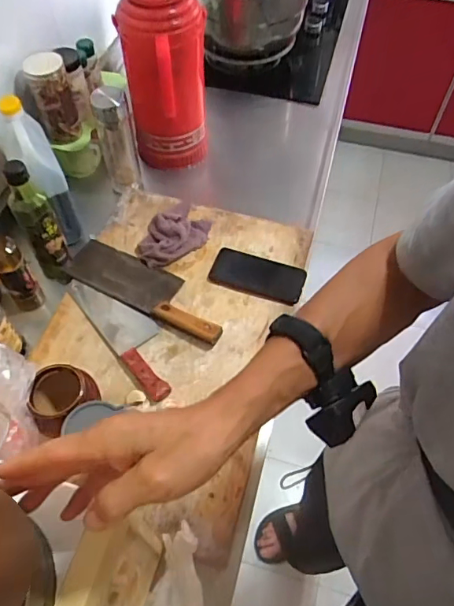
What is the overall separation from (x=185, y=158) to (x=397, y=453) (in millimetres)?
765

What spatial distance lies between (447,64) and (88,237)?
1.621 meters

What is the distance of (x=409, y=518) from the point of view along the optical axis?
0.441 meters

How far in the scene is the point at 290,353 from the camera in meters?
0.388

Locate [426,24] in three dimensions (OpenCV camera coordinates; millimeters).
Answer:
(696, -967, 1710)

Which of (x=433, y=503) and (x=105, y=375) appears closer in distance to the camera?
(x=433, y=503)

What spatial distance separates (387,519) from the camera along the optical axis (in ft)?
1.519

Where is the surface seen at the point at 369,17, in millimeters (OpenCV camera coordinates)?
(487, -974, 1680)

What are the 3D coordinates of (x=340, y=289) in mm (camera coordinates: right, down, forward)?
(102, -12, 437)

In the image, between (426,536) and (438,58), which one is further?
(438,58)

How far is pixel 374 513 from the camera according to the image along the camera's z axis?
0.482 m

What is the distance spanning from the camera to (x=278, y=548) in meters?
1.321

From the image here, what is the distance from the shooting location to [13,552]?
0.343 metres

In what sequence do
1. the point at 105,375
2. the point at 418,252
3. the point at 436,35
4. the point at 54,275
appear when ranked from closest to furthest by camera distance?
1. the point at 418,252
2. the point at 105,375
3. the point at 54,275
4. the point at 436,35

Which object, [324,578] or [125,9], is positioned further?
[324,578]

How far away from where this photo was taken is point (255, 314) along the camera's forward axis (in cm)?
81.4

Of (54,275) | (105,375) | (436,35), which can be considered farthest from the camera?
(436,35)

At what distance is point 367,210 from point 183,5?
1.538m

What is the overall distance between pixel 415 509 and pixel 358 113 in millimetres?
1975

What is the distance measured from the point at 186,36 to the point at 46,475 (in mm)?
780

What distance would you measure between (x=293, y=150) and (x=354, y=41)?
1.694ft

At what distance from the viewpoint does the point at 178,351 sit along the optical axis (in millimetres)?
783

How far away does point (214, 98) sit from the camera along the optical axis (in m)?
1.195
